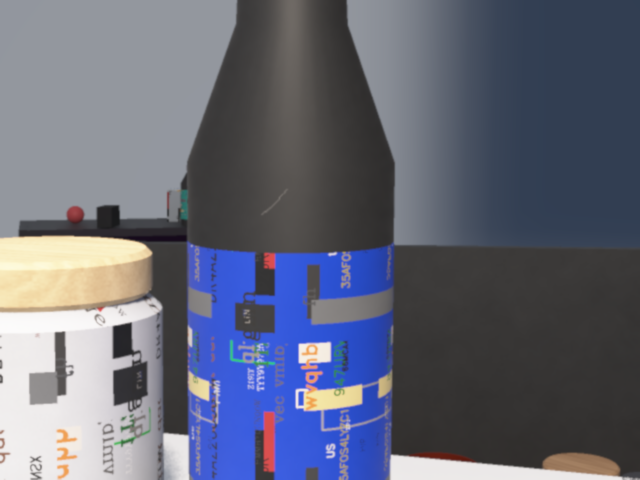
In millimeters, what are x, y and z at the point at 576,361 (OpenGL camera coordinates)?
(340, -161, -1425)

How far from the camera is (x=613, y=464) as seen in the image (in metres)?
1.028

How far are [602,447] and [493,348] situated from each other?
0.199 meters

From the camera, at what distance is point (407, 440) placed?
1445mm

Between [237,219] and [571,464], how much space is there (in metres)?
0.816

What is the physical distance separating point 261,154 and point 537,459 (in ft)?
4.069

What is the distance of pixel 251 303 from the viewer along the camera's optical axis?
0.287 metres

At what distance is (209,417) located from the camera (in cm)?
29.9

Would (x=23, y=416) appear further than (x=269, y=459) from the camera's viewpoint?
Yes

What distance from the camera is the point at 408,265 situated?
1.418 metres

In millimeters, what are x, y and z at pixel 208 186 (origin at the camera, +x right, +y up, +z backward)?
(-30, 15, -292)

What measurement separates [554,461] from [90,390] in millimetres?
790

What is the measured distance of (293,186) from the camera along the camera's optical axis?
0.926ft

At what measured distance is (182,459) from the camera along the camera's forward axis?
47.4 centimetres

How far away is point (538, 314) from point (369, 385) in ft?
3.791

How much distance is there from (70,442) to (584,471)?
2.541 ft

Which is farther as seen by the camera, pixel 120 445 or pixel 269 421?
pixel 120 445

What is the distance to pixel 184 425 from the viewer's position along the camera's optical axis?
4.771 ft

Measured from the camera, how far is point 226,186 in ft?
0.942

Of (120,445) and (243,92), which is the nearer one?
(243,92)

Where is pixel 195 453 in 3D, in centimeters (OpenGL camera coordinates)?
(-3.6, -6.1, -30.7)
